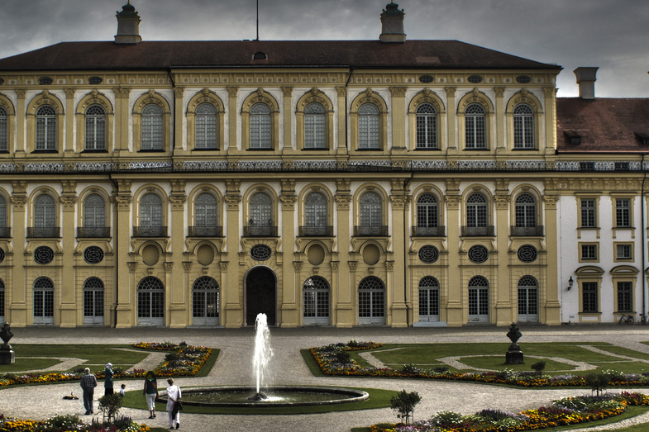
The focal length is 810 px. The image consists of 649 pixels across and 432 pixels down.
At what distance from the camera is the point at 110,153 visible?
56863mm

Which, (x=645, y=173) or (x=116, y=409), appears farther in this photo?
(x=645, y=173)

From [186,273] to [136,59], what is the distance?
1694 centimetres

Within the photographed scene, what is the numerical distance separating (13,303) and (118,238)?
8.53m

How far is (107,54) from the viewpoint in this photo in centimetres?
6041

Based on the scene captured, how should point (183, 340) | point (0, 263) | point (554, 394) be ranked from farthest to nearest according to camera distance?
point (0, 263) → point (183, 340) → point (554, 394)

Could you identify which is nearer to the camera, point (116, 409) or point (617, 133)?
point (116, 409)

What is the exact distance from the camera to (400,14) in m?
65.1

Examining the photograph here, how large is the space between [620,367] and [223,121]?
3349 centimetres

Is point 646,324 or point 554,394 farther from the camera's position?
point 646,324

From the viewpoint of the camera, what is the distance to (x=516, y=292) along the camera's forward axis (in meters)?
57.6

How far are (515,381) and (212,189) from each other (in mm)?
32430

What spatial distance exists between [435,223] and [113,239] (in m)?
22.7

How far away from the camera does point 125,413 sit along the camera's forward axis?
2227cm

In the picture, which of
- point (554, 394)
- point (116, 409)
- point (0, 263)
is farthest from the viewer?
point (0, 263)

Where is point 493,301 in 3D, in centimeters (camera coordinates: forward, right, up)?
(5721, 1164, -601)

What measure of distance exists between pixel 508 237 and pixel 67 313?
31351 mm

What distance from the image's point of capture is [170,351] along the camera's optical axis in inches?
1496

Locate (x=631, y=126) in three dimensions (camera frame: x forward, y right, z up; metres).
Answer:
(62.88, 22.87, 6.66)

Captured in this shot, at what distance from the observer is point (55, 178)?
55.9m

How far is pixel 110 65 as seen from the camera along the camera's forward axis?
57.8 meters

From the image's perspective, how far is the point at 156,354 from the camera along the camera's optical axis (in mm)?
38303

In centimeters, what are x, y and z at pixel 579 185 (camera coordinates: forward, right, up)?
(5901, 1799, 214)
